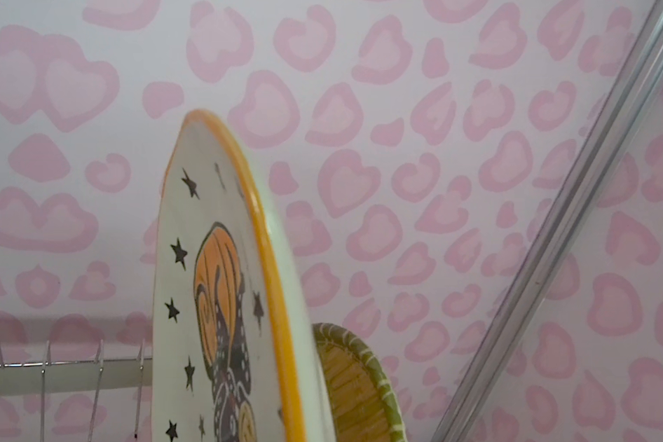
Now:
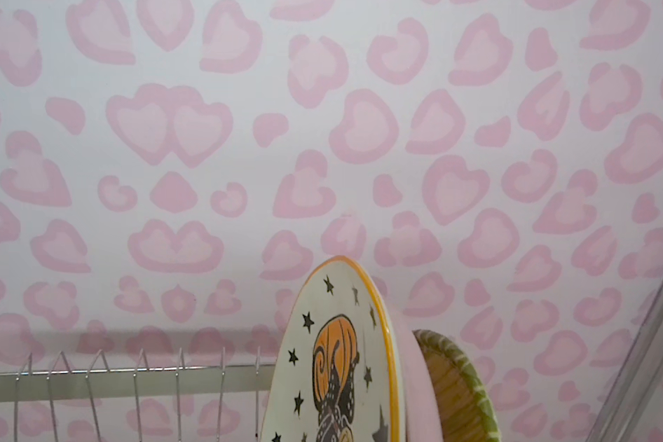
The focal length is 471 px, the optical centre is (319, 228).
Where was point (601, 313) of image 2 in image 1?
[464, 306]
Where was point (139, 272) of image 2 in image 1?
out of view
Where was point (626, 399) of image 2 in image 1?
[478, 382]
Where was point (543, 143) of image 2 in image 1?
[430, 147]
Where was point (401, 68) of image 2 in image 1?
[307, 55]
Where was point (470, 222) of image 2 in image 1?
[360, 216]
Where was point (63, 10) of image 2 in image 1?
out of view
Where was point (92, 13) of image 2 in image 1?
out of view
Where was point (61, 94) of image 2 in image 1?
out of view
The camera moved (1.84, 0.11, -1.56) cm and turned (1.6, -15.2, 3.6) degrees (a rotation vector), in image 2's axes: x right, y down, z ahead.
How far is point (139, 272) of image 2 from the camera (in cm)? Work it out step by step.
Same point in image 1: out of view, so can't triangulate
Depth ≈ 53.5 cm
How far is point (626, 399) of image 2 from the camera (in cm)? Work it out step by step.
Same point in image 1: (478, 382)
Lens distortion: small, but non-square pixels can throw off triangulation
Depth ≈ 63.6 cm
